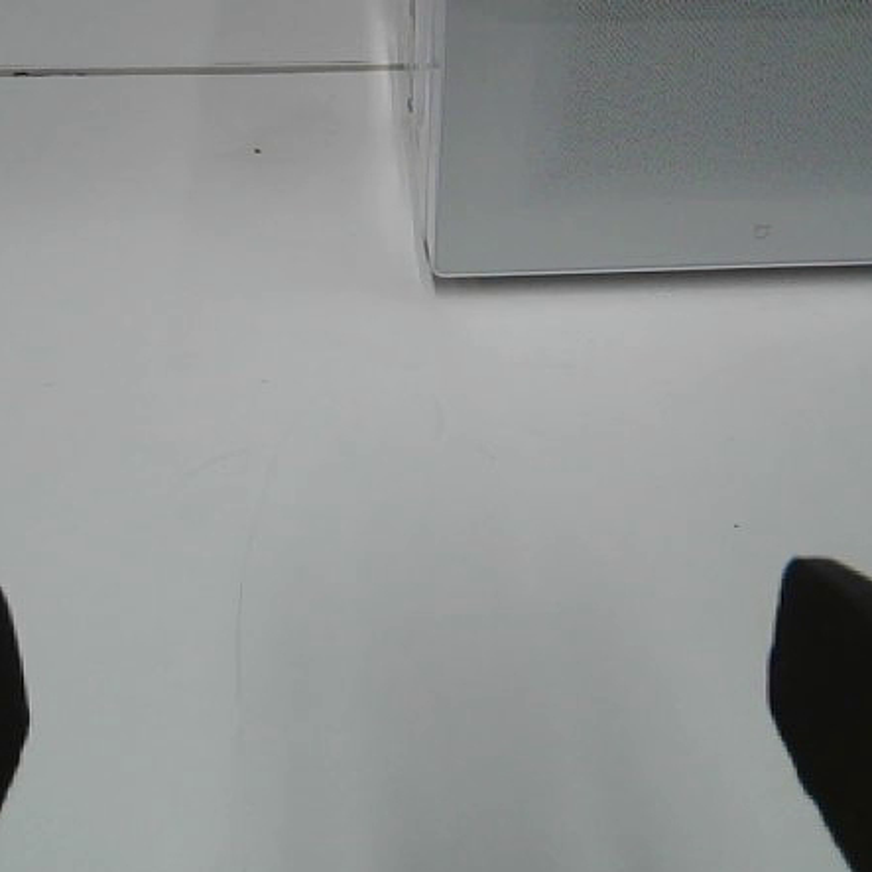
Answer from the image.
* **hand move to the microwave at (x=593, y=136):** right 101 mm; up 37 mm; forward 396 mm
